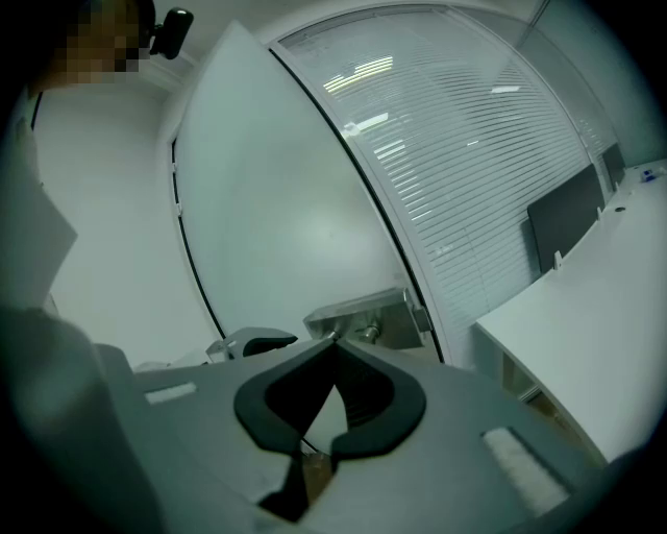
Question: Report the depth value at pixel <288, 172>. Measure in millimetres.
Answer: 475 mm

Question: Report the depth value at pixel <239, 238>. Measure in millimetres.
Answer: 550 mm

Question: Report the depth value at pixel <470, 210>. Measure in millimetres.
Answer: 361 mm

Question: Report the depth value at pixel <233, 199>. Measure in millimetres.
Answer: 536 mm

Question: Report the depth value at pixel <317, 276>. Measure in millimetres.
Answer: 500 mm

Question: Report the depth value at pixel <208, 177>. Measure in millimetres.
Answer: 556 mm

